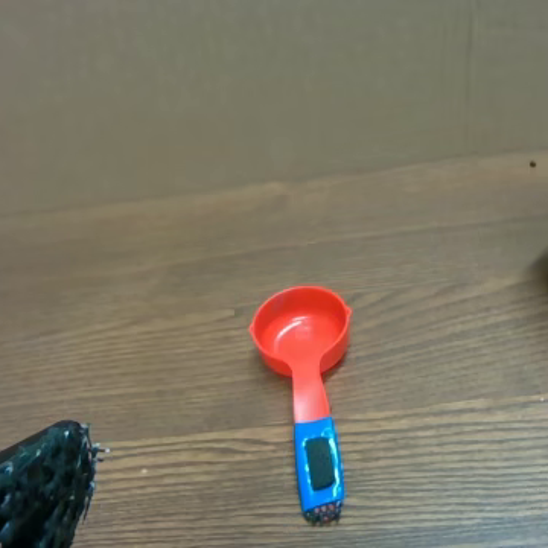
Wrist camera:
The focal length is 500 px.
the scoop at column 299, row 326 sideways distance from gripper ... 0.024 m to the left.
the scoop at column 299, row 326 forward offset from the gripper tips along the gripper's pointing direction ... 0.219 m.
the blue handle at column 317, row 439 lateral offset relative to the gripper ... 0.008 m to the left.
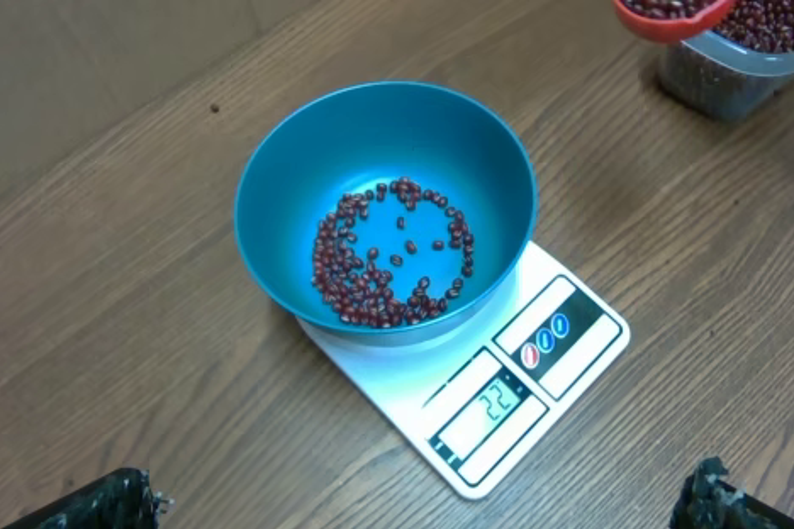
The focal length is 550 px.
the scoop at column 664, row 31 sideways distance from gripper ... 0.120 m to the right.
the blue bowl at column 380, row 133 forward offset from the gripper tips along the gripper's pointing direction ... 0.301 m.
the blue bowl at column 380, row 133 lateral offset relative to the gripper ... 0.028 m to the left.
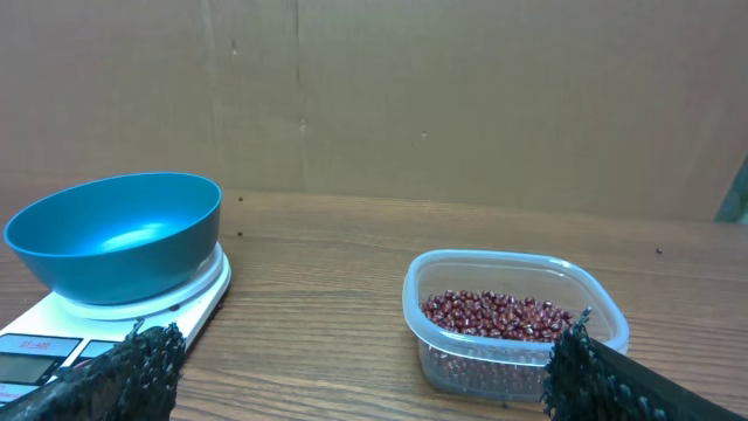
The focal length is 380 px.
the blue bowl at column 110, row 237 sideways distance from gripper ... 0.276 m to the left.
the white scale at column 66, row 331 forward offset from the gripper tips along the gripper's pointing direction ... 0.166 m.
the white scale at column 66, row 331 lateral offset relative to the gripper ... 0.253 m to the left.
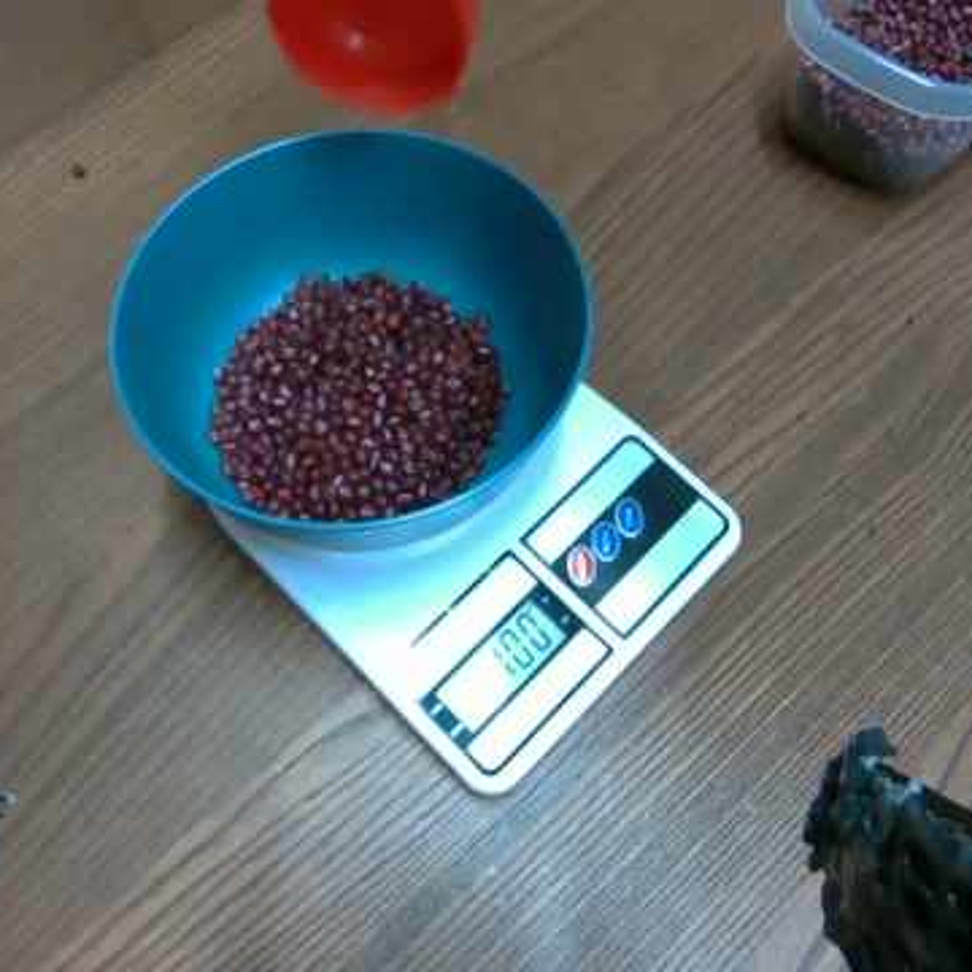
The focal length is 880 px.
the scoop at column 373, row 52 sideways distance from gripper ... 0.012 m to the left.
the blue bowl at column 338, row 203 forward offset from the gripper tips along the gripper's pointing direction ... 0.303 m.
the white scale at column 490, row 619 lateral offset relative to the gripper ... 0.030 m to the right.
